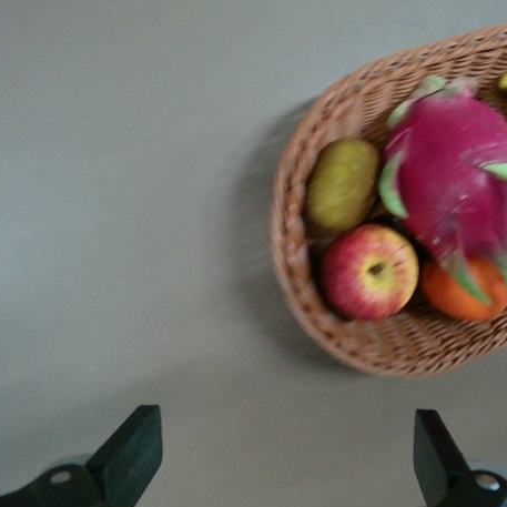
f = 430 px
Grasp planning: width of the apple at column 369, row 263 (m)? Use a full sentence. A gripper closing on the apple at column 369, row 263 needs an opening of about 0.069 m.
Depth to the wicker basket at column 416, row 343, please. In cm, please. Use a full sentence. The wicker basket at column 416, row 343 appears at a camera distance of 35.2 cm.
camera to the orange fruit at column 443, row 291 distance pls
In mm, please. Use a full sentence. The distance between the lens and the orange fruit at column 443, row 291 is 338 mm.
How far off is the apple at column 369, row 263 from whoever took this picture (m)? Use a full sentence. In this image, the depth of the apple at column 369, row 263 is roughly 0.299 m.
